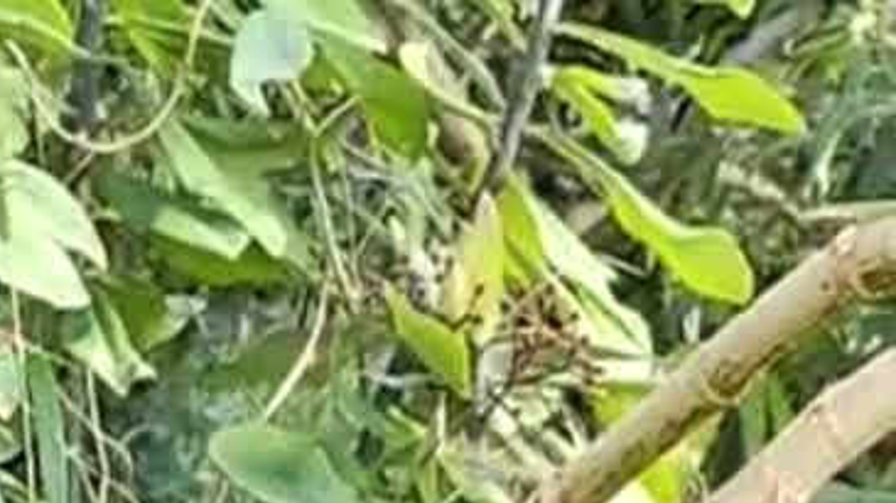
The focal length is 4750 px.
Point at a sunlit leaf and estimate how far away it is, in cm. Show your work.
Pixel: (703, 82)
Edge pixels: (563, 23), (803, 126)
Size in pixels = √((803 − 563)² + (126 − 23)²) = 261 px
Physical size ≈ 12.1 cm
Distance = focal length × physical size / size in pixels = 4750 × 12.1 / 261 = 220.2 cm
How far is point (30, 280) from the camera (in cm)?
204.5
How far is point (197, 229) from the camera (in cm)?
228.8
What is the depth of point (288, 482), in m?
2.157
